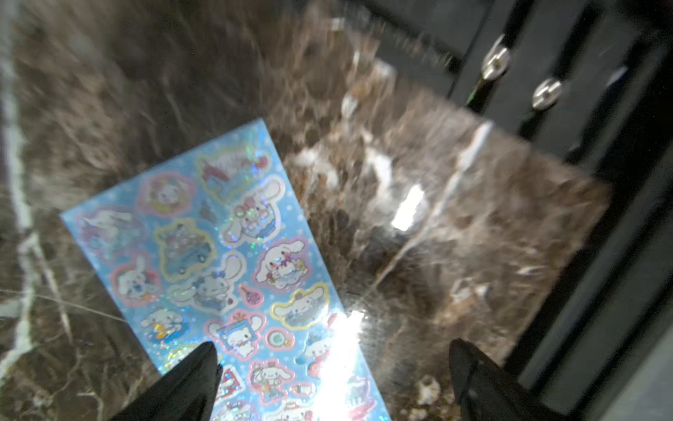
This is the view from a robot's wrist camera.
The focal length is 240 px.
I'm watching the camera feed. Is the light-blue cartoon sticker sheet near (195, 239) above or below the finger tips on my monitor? above
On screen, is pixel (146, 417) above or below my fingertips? below
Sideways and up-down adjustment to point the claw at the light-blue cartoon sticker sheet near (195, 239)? left by 0.057 m / up by 0.037 m
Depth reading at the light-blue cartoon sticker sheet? ~0.096 m
